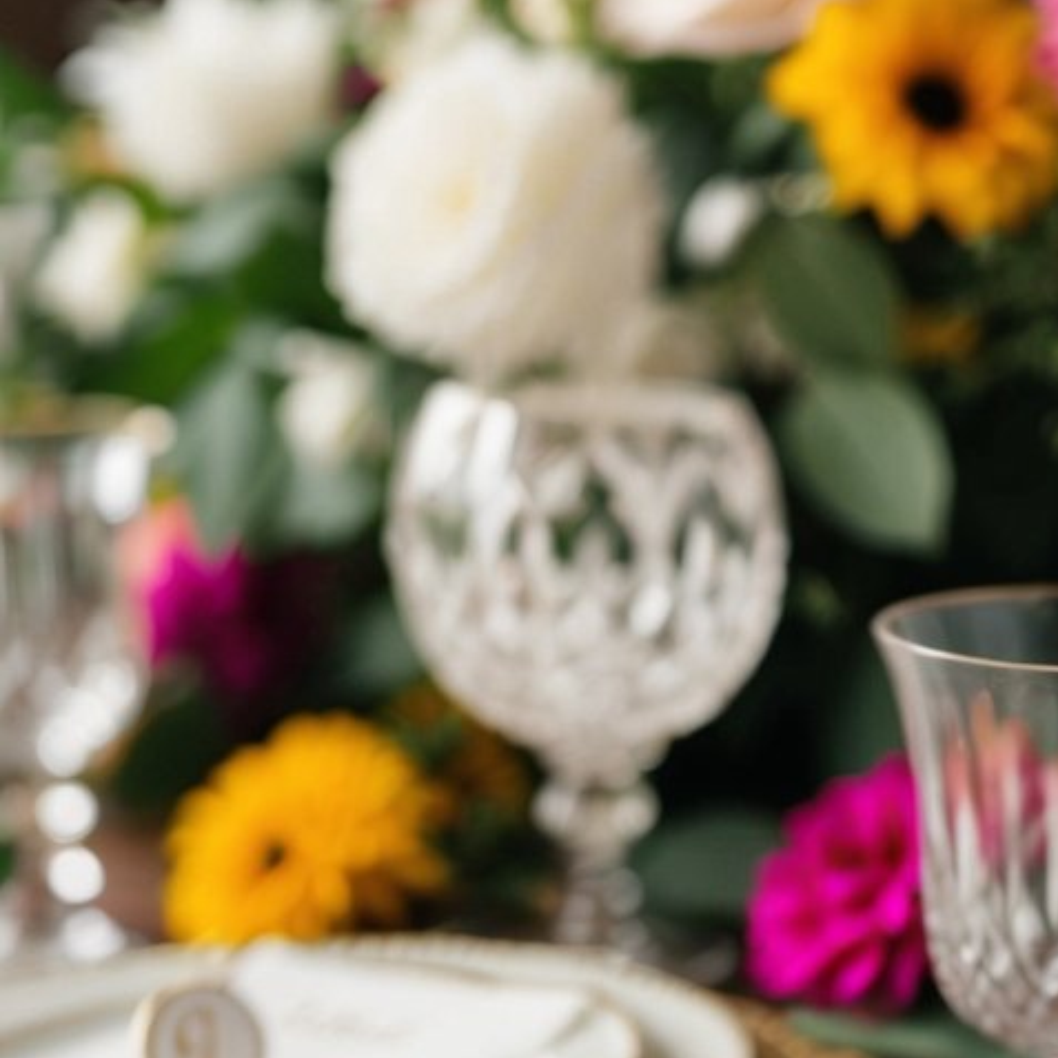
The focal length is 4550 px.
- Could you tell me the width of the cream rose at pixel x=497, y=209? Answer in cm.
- 9.0 cm
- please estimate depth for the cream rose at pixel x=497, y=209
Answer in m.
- 1.184 m
